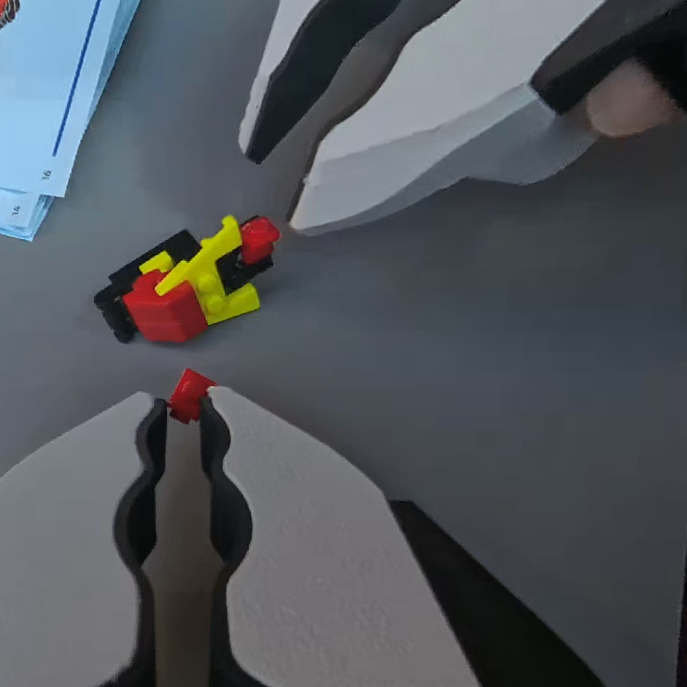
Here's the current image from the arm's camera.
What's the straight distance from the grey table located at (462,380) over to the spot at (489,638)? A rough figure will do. 11 cm
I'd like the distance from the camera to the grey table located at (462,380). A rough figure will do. 18 cm
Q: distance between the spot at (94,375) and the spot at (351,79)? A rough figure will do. 13 cm
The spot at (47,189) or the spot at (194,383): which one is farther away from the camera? The spot at (47,189)
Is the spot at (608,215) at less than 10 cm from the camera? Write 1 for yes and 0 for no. 0
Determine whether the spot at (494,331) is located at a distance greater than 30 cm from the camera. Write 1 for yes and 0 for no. 0
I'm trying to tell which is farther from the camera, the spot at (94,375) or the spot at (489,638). The spot at (94,375)
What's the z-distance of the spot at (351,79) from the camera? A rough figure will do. 23 cm
